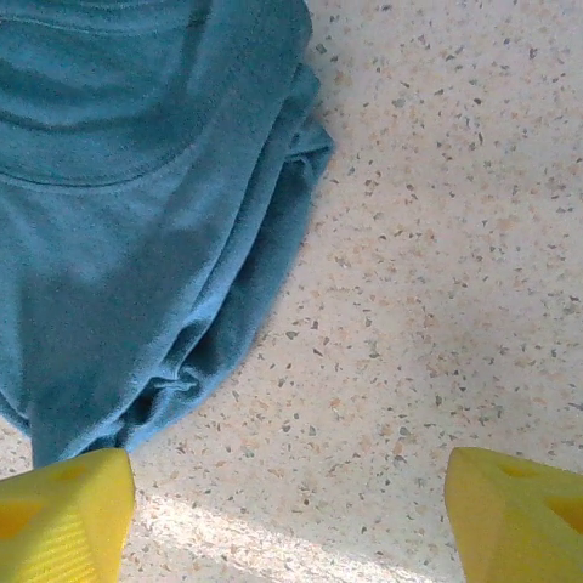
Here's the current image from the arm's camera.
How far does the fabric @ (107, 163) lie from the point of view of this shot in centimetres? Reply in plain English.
18 cm from the camera.
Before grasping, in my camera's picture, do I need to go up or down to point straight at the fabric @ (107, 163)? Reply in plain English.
Head up to aim at the fabric @ (107, 163).
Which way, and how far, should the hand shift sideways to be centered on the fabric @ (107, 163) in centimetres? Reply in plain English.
For the fabric @ (107, 163): 7 cm left.
